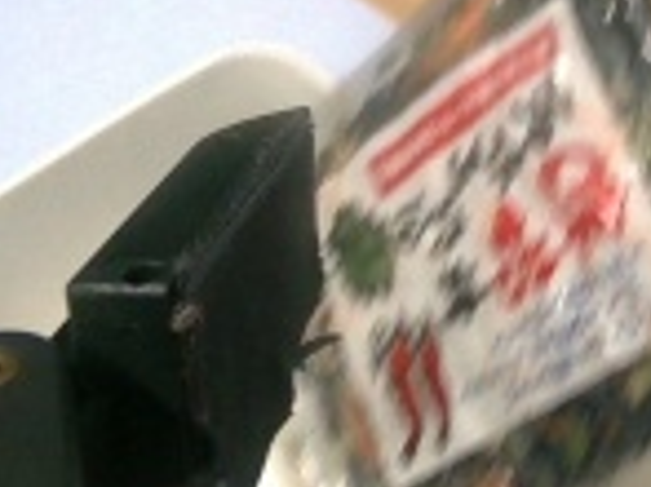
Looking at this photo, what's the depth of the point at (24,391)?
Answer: Approximately 7.2 cm.
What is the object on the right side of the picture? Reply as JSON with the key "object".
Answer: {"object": "clear plastic food packet with a printed label"}
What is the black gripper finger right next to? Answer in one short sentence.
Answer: The black gripper finger is right next to the packet with the white label.
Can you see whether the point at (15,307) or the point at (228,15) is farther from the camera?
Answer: It's the point at (228,15).
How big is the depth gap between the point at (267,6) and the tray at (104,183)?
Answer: 15.5 cm more distance.
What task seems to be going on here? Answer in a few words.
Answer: Picking up or placing a packet
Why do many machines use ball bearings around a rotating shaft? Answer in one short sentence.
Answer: Ball bearings reduce friction so the shaft can turn smoothly with less wear.
